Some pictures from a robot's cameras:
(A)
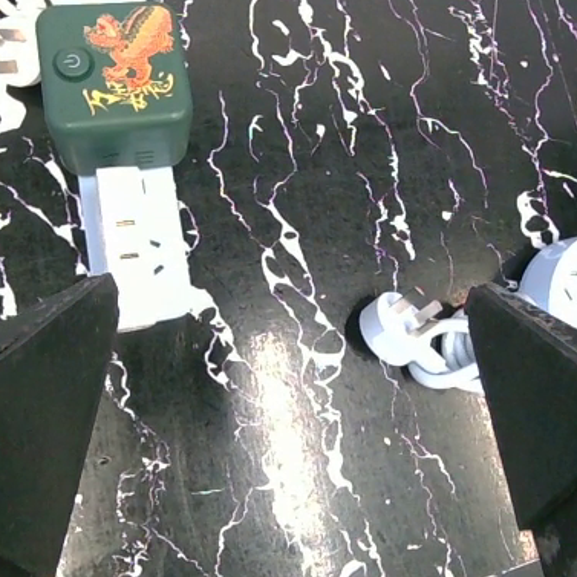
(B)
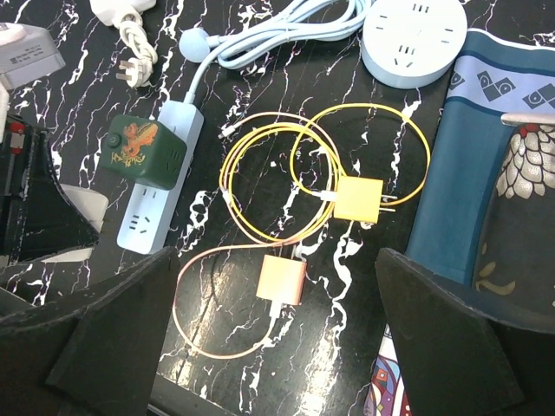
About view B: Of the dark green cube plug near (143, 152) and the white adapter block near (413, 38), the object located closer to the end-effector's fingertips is the dark green cube plug.
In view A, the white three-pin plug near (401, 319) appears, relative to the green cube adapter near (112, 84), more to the right.
